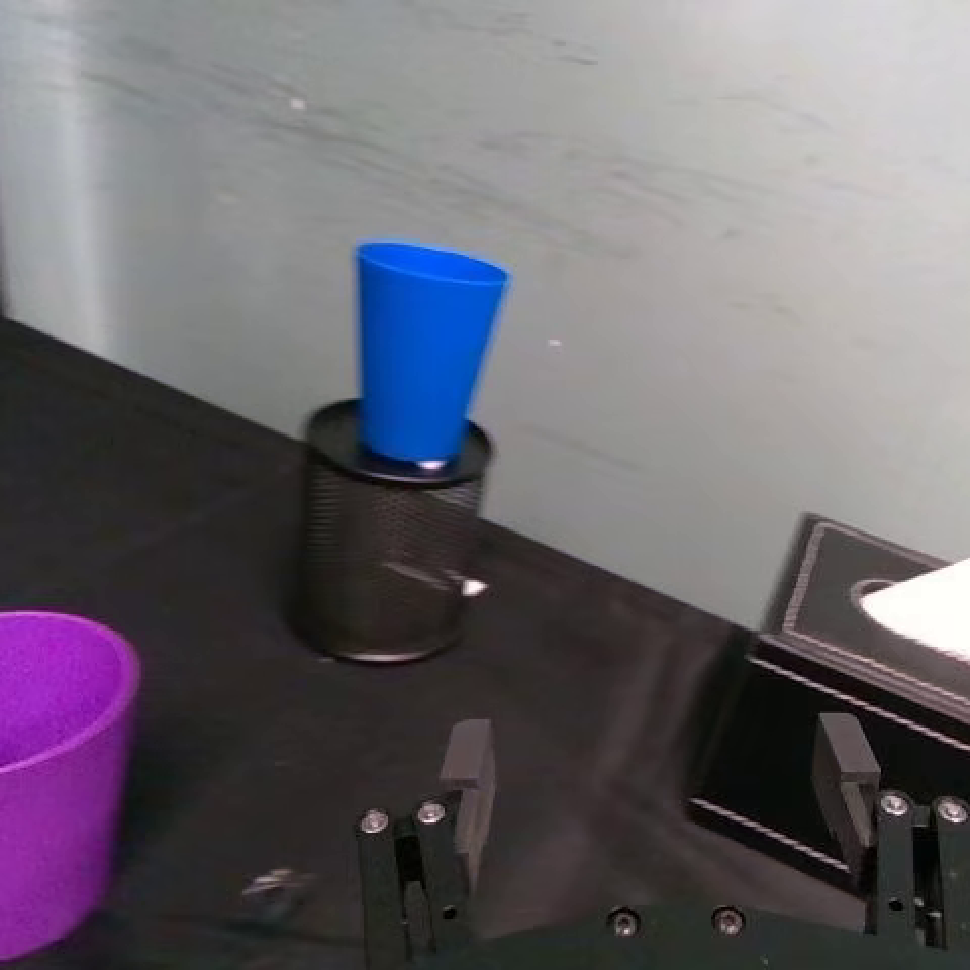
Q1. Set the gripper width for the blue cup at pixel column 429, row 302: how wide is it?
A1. I'd put it at 5.0 centimetres.

